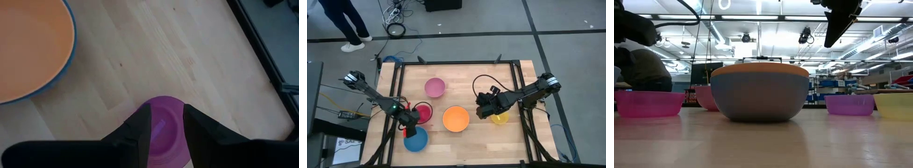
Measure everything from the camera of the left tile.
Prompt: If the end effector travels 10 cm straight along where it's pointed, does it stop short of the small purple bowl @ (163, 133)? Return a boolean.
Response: True

